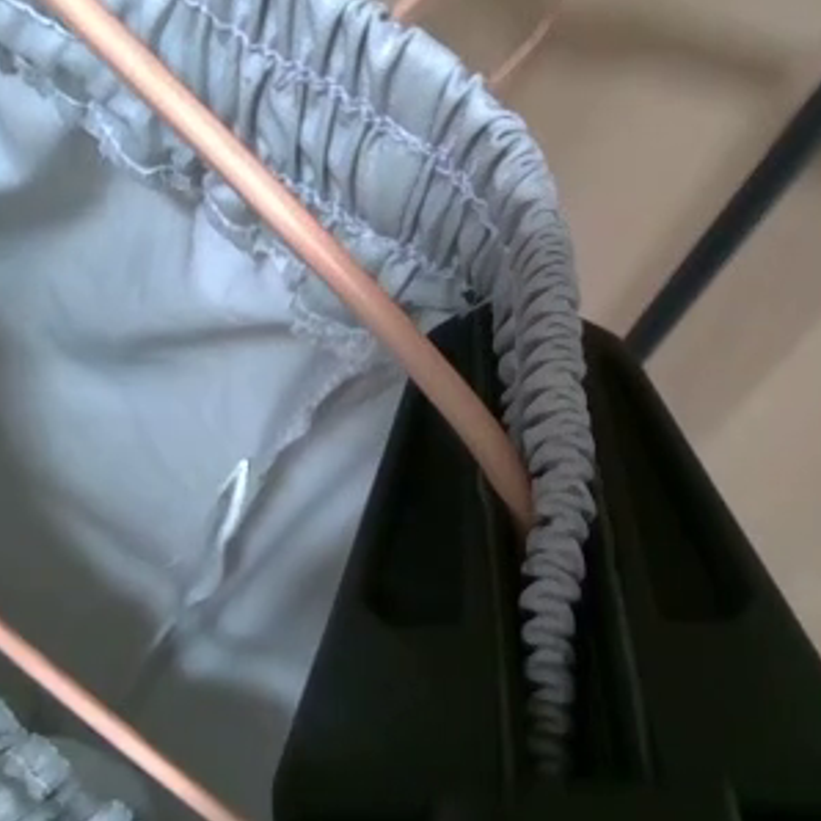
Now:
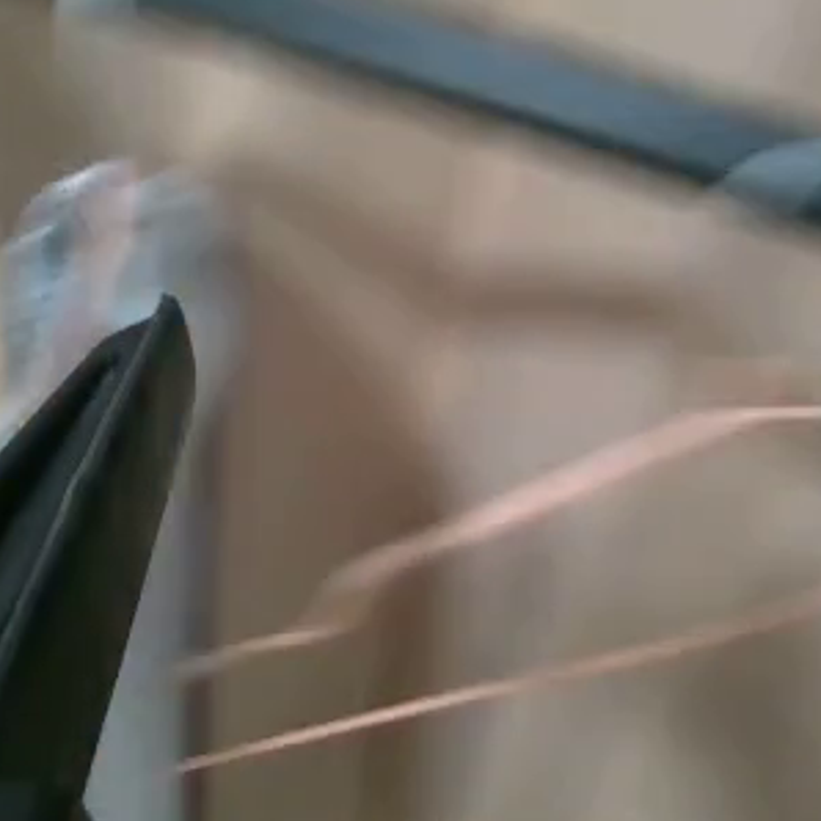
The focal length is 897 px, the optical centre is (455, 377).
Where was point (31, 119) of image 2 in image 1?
out of view
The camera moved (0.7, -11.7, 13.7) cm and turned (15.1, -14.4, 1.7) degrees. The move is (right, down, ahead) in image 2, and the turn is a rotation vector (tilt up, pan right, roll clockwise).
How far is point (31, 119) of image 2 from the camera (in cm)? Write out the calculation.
In image 1: out of view, so can't triangulate
Depth ≈ 44.7 cm
